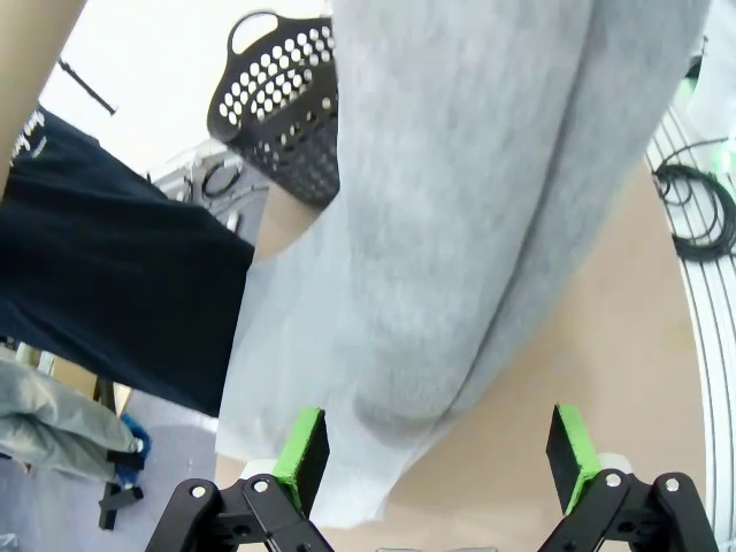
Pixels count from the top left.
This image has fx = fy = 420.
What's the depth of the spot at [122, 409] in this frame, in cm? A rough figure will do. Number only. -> 183
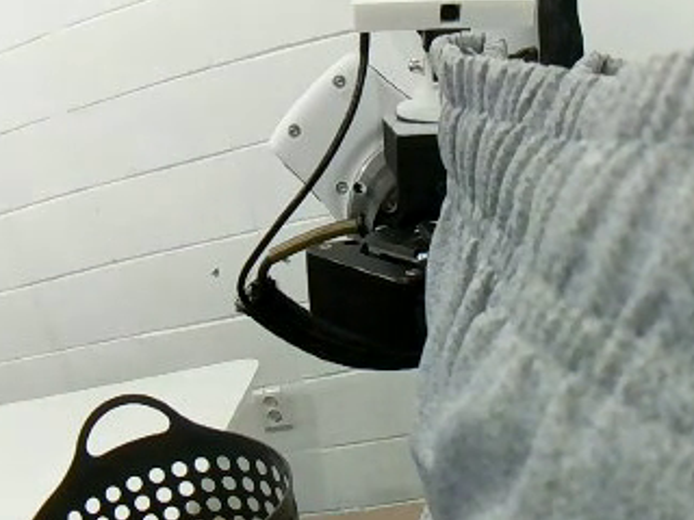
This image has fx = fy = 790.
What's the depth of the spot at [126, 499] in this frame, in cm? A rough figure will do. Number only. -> 68
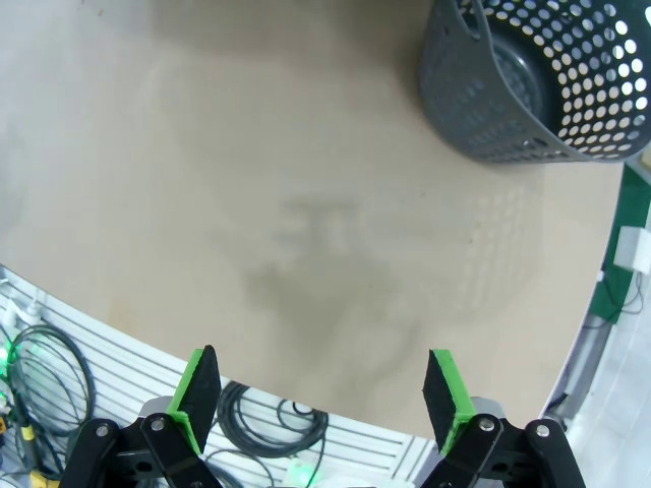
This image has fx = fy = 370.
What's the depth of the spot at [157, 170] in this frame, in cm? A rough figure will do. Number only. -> 40
